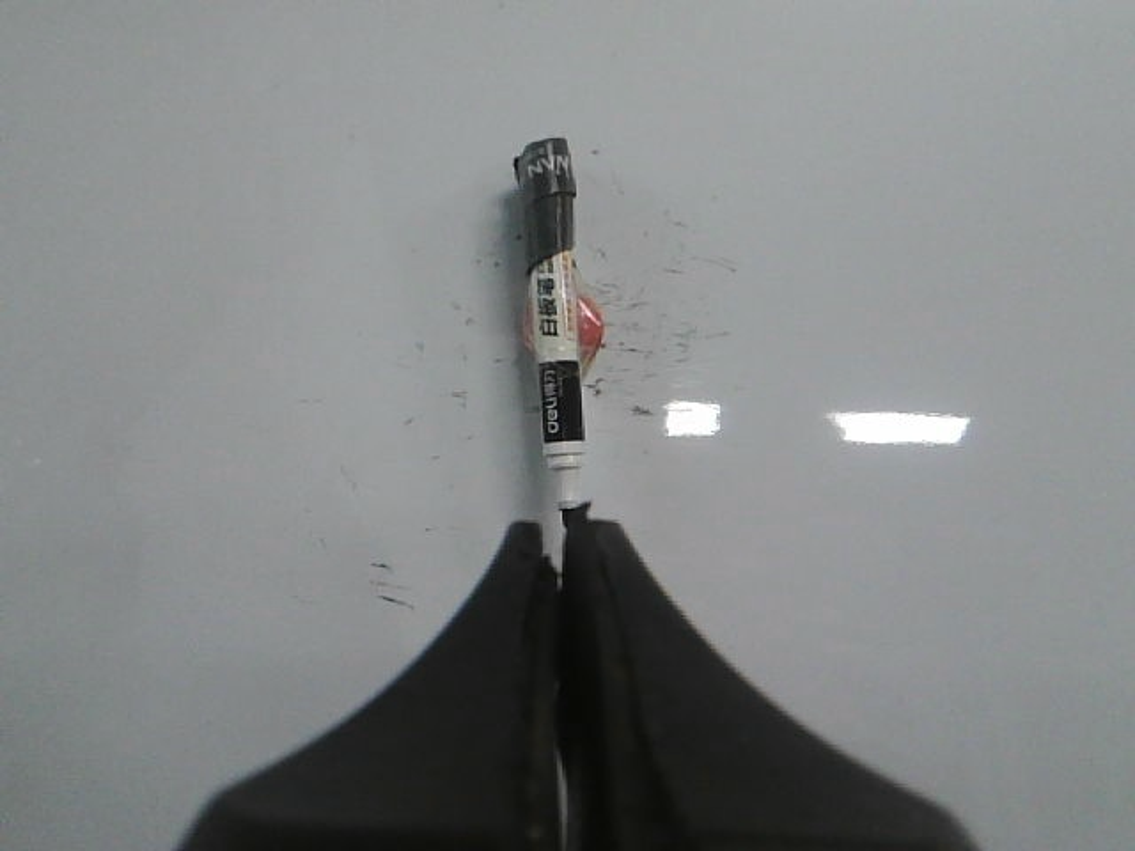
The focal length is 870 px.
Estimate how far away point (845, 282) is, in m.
0.33
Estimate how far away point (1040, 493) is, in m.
0.32
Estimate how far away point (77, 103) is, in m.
0.34
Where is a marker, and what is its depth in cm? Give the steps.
Position in the image: (545, 178)
Edge pixels: (541, 141), (578, 506)
Span in pixels = sqrt((578 - 541)^2 + (506 - 141)^2) = 367 px
Physical span: about 12.9 cm
Distance from the camera = focal length * physical span / span in pixels = 870 * 12.9 / 367 = 30.6 cm
